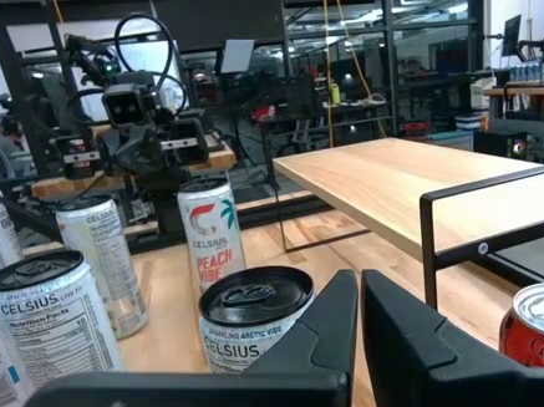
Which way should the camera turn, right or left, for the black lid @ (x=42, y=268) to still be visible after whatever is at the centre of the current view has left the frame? Left
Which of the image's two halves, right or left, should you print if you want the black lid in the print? Left
